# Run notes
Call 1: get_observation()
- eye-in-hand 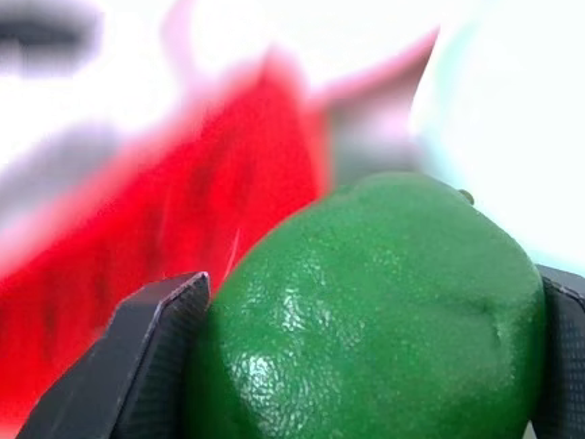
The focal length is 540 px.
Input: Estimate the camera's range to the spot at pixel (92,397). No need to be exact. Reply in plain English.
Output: 60 mm or so.
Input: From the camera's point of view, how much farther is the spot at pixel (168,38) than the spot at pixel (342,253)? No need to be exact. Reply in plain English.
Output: About 287 mm.
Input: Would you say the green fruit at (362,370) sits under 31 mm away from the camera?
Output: no
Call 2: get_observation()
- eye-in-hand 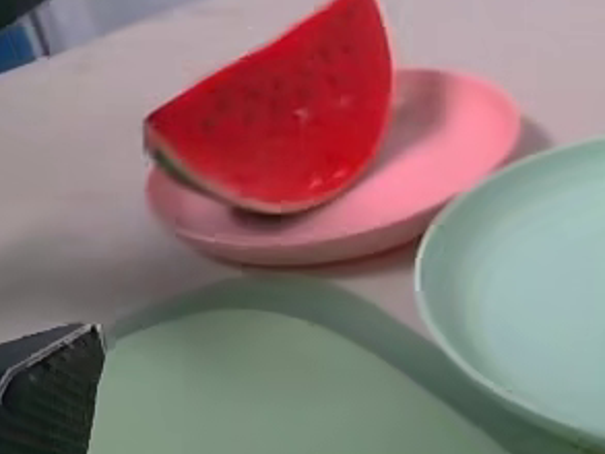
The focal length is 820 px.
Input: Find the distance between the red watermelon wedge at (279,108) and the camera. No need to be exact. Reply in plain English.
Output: It's roughly 412 mm from the lens.
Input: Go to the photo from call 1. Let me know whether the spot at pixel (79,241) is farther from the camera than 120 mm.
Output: yes
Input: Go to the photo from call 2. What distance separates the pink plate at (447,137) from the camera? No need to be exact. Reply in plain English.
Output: It's about 429 mm away.
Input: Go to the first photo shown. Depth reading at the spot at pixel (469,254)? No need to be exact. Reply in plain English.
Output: Looks like 79 mm.
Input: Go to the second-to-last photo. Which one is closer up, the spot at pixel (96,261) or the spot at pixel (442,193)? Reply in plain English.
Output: The spot at pixel (442,193) is the nearer one.
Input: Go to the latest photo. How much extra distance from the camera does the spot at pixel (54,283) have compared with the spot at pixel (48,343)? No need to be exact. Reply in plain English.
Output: 304 mm farther.
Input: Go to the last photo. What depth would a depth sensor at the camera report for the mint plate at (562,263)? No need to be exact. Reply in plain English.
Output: It's roughly 312 mm from the lens.
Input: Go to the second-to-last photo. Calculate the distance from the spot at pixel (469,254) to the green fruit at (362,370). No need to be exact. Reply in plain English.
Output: Approximately 26 mm.
